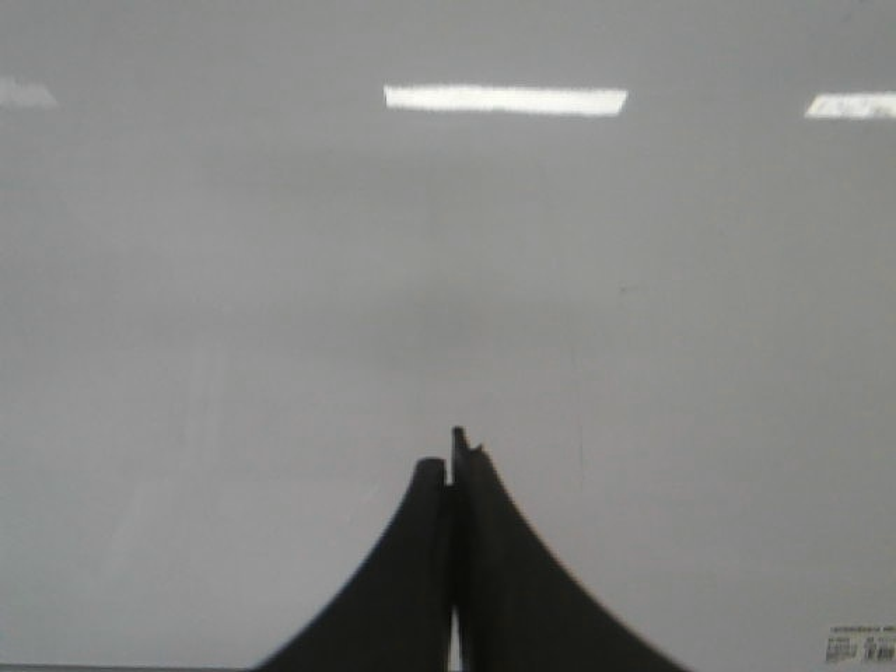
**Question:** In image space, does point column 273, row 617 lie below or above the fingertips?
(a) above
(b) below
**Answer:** (b)

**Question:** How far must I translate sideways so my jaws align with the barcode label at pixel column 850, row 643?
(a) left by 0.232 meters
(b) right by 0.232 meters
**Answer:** (b)

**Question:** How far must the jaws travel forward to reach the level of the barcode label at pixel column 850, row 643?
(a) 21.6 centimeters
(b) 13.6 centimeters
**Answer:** (a)

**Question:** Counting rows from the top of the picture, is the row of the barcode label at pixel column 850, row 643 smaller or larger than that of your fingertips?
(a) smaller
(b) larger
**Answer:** (b)

